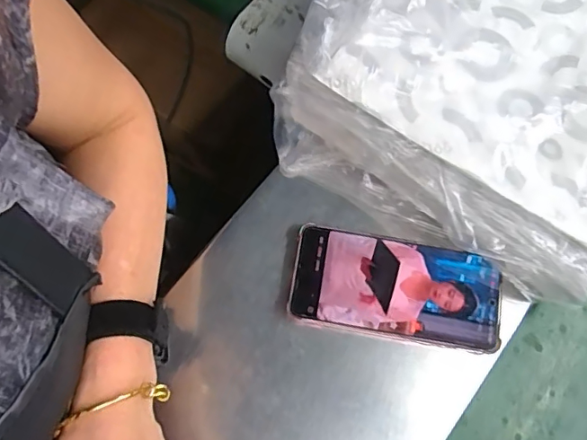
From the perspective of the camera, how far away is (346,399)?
0.380 meters

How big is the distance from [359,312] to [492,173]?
141mm

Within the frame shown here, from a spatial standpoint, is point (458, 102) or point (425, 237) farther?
point (425, 237)

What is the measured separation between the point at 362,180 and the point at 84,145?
21.9cm

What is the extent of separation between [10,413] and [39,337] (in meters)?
0.033

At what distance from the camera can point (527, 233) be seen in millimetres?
358

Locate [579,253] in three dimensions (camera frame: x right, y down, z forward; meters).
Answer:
(0.197, 0.023, 0.347)

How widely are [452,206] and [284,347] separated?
166 mm

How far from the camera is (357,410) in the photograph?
0.377 metres

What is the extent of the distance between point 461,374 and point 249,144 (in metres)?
0.618

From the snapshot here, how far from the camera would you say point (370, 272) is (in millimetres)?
398

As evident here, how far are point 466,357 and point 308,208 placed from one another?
17.3 cm

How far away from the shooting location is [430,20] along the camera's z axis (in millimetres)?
360

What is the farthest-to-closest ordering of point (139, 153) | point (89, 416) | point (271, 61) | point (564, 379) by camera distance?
point (271, 61)
point (564, 379)
point (139, 153)
point (89, 416)

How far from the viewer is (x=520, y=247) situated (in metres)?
0.363

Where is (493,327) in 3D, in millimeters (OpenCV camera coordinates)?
(153, 82, 387)

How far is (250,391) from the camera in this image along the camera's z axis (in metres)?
0.383

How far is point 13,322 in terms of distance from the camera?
211mm

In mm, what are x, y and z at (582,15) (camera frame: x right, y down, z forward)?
(234, -166, 407)

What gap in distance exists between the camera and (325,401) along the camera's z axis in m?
0.380

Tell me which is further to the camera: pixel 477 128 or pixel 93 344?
pixel 477 128

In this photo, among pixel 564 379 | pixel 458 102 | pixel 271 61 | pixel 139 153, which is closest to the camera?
pixel 139 153

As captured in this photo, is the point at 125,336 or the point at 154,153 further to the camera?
the point at 154,153
